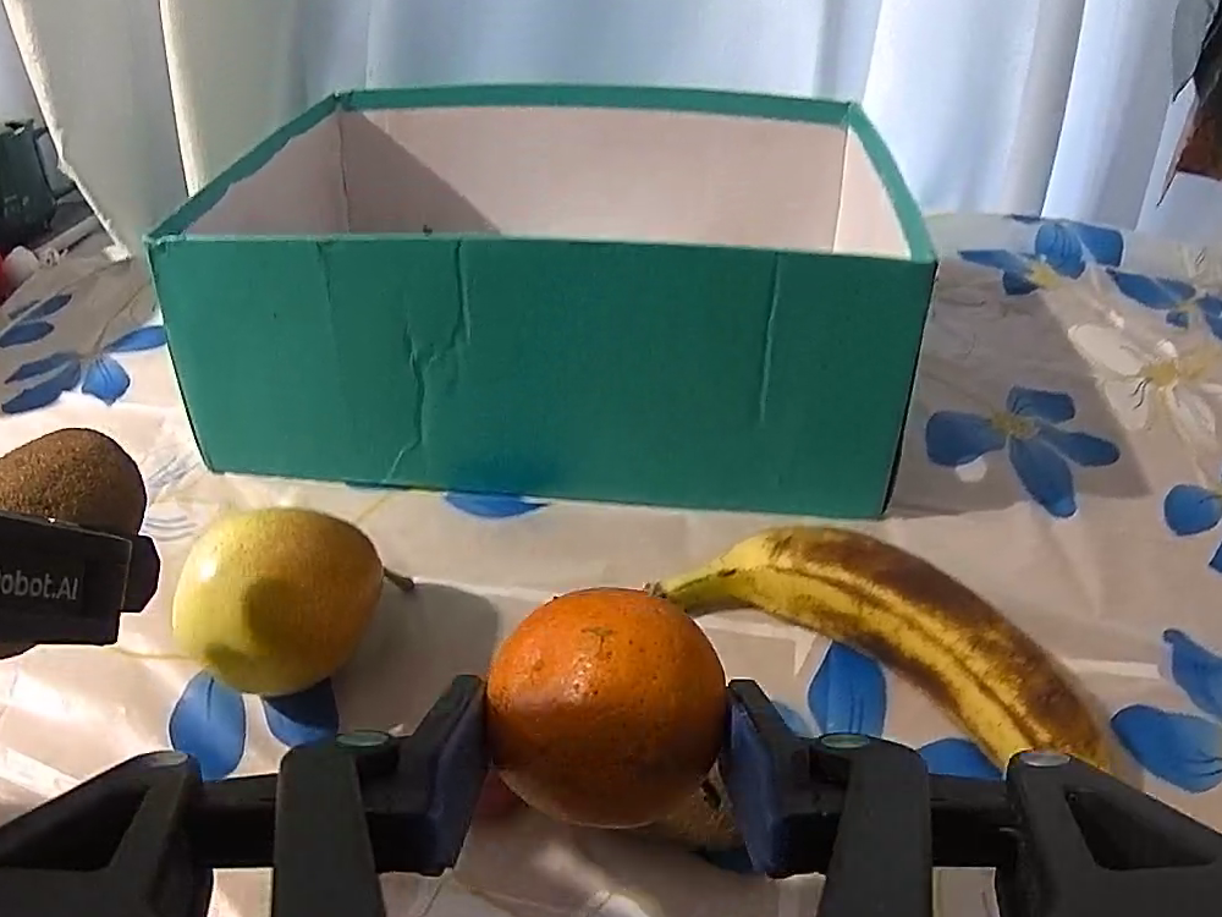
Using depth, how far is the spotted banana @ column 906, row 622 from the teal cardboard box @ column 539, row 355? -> 15.0cm
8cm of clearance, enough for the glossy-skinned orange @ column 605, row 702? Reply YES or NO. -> YES
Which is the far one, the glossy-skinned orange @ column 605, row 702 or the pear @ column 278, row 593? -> the pear
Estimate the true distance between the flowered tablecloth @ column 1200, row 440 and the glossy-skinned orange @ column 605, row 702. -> 40.4cm
